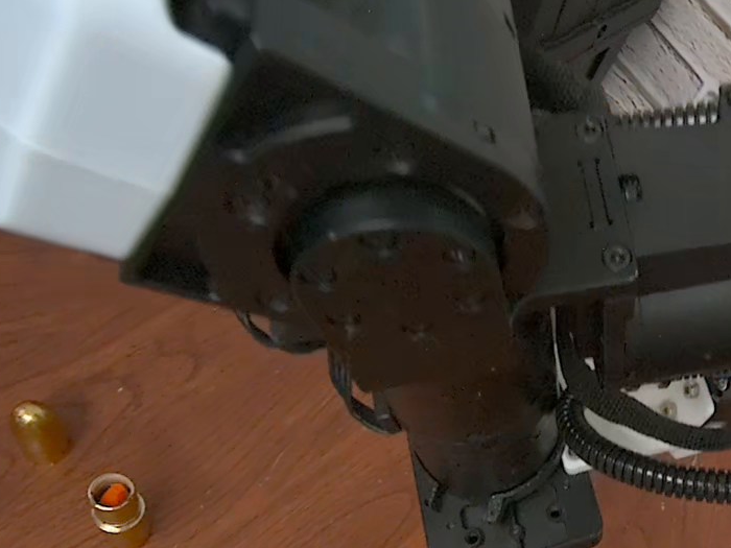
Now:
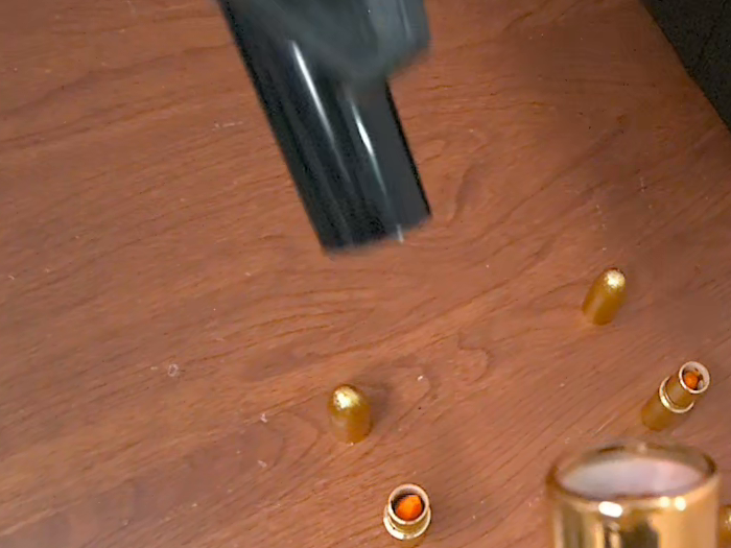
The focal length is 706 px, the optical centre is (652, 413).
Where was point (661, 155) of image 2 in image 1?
hidden
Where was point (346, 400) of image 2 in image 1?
[29, 415]
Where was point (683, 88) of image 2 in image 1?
hidden
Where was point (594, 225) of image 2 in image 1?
hidden
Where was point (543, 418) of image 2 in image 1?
[259, 405]
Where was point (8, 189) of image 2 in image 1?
out of view
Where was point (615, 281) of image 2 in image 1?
hidden
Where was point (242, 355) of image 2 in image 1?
out of view
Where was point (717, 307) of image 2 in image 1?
hidden
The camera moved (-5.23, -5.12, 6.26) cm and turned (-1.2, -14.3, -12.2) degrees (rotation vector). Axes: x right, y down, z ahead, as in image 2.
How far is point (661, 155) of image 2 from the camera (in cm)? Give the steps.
In image 1: hidden, so can't triangulate
Estimated depth: about 45.7 cm
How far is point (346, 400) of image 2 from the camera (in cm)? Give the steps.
In image 1: (29, 415)
Lens distortion: small
Corrected for the turn = (29, 415) rotated by (1.2, 14.3, 12.2) degrees = (301, 307)
Shift in y = 307 - 400 = -93 px
Pixels from centre = 307 - 413 = -106 px
Depth = (focal length * move down - pixels from centre * move ahead) / shift = (706 * (-5.12) - (-106) * 6.26) / (-93) = (-3614.72 - (-663.56)) / (-93) = -2951.16 / (-93) = 31.7 cm
